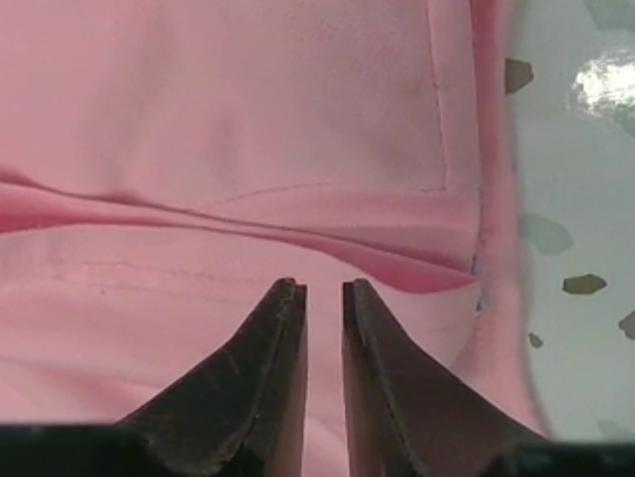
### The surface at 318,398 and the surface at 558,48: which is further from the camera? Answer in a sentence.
It's the surface at 318,398.

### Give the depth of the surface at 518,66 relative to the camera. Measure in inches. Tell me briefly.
Somewhere near 7 inches.

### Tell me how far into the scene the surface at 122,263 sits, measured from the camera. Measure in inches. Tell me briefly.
Looks like 8 inches.

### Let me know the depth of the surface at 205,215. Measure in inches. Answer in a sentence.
It's 8 inches away.

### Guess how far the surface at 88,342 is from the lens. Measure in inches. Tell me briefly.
About 9 inches from the camera.

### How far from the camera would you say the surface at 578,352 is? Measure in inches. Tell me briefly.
Close to 8 inches.

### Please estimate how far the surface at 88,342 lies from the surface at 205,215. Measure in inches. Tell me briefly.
Close to 2 inches.

